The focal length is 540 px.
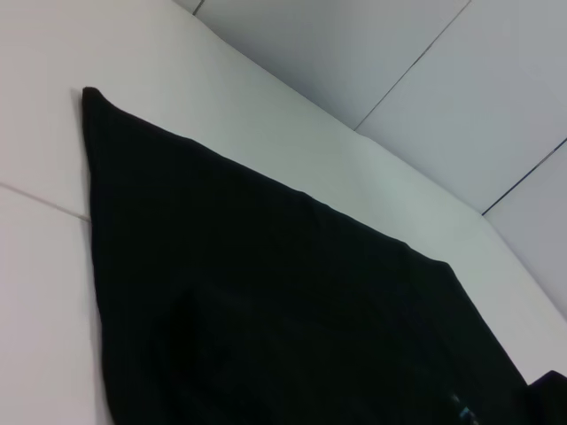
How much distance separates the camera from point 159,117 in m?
0.500

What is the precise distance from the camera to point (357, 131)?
1.014 m

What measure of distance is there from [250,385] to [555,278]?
90.8 cm

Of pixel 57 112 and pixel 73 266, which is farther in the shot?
pixel 57 112

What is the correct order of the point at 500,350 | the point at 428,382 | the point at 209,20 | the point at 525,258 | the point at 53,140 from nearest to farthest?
the point at 53,140 → the point at 428,382 → the point at 500,350 → the point at 209,20 → the point at 525,258

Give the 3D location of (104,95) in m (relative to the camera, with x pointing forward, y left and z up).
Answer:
(0.460, 0.147, 0.102)

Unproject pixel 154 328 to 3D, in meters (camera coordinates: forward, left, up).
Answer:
(0.297, 0.067, -0.062)

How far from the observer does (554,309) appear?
3.242ft

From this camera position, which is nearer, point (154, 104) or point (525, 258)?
point (154, 104)

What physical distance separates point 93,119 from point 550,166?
0.991 m

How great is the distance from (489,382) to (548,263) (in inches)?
24.15

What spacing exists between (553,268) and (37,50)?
0.972 m

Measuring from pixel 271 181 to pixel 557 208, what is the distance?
76.8 centimetres

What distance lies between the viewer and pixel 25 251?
0.282m

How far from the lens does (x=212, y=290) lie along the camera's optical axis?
0.355 metres

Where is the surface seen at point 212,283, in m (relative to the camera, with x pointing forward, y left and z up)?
(0.361, 0.044, -0.046)

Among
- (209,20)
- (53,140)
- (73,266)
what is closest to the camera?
(73,266)

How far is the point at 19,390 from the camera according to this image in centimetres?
22.6

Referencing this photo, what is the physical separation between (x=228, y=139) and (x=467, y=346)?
0.331 metres

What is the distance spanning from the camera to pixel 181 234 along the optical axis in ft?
1.239

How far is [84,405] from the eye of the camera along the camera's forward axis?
24.1 cm

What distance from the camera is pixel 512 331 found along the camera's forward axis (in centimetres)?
72.4
